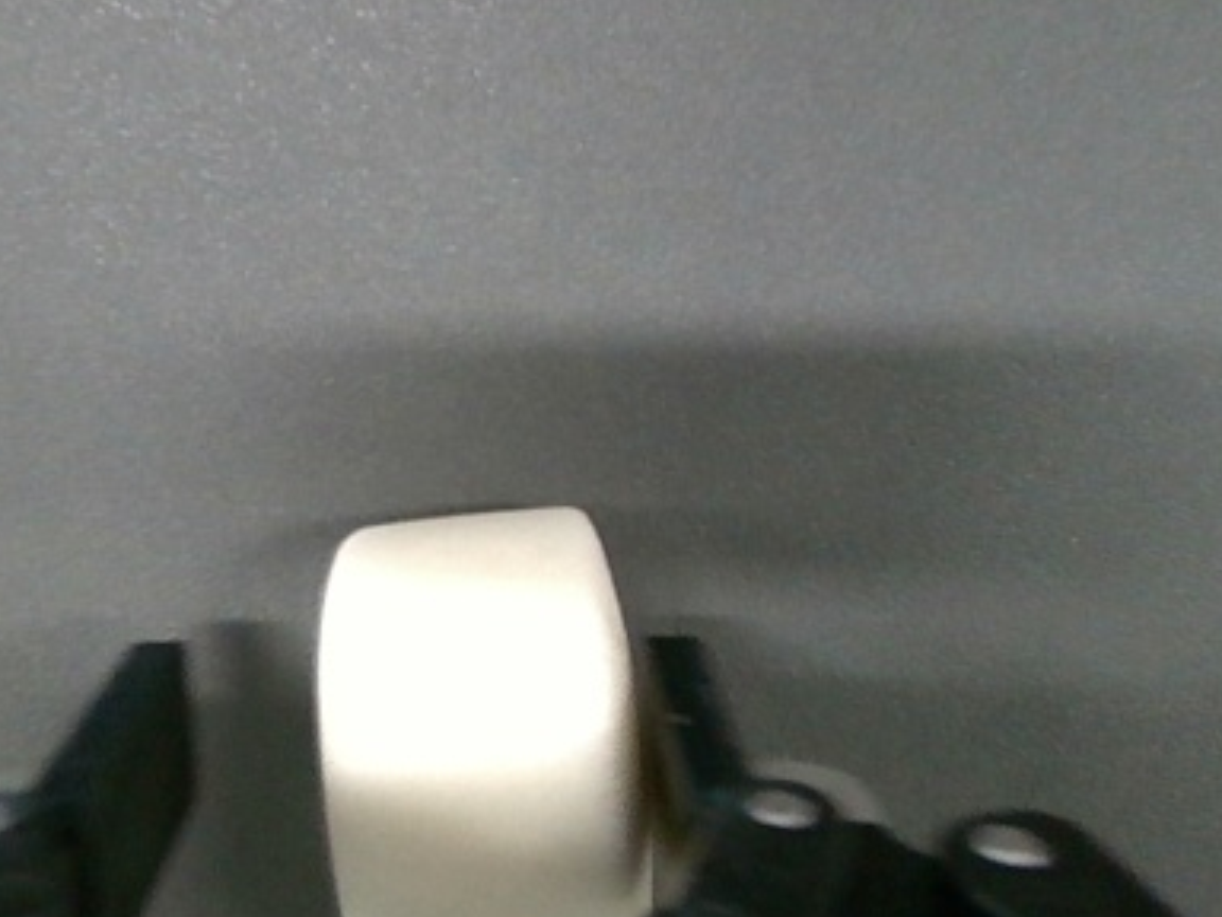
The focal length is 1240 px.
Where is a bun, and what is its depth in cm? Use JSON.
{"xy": [466, 756], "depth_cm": 13.2}
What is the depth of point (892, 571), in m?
0.163
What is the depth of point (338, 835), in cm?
13.6
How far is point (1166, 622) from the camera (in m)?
0.162
